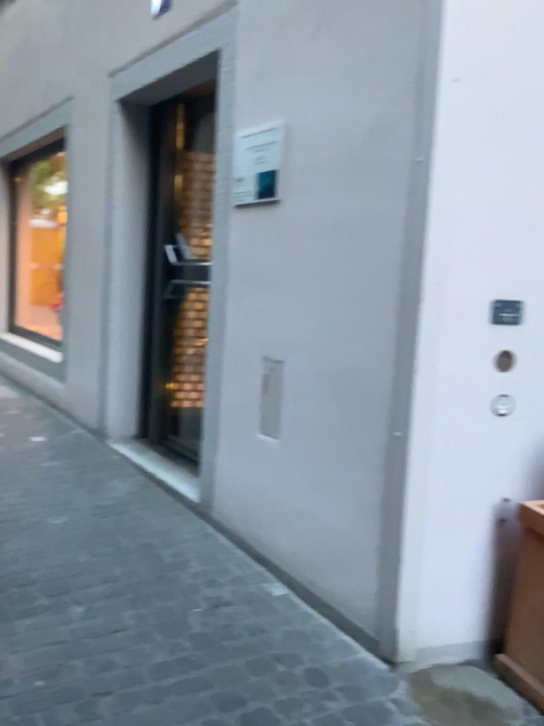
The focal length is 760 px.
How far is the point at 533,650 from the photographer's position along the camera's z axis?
2.29 meters

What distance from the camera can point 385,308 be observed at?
2.43 m

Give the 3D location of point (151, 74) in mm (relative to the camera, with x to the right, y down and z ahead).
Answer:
(-659, -1580, 4094)

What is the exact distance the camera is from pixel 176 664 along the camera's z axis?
2322mm

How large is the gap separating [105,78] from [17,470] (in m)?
2.46

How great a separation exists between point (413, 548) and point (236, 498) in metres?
1.11

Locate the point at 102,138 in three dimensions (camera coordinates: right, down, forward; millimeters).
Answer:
(-1071, -1417, 4717)

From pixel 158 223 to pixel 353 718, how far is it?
315 cm

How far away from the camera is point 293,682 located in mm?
2275

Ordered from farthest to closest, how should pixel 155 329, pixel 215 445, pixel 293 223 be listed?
pixel 155 329, pixel 215 445, pixel 293 223

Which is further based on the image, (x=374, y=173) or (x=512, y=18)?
(x=374, y=173)

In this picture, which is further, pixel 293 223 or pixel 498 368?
pixel 293 223

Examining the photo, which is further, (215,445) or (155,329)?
(155,329)

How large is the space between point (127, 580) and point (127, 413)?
2.00 meters

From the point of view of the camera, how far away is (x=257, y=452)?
3137 millimetres

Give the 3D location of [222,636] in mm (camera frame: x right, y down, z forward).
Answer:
(-162, 890, 2497)

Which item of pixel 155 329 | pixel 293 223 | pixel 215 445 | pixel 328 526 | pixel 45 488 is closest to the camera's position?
pixel 328 526

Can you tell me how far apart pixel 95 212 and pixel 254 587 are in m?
2.89

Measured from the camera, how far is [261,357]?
10.2ft

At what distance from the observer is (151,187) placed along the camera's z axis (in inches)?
179

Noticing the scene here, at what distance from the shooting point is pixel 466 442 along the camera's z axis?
7.73 feet

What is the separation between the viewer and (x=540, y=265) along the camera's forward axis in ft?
7.81

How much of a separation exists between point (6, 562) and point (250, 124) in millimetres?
2013
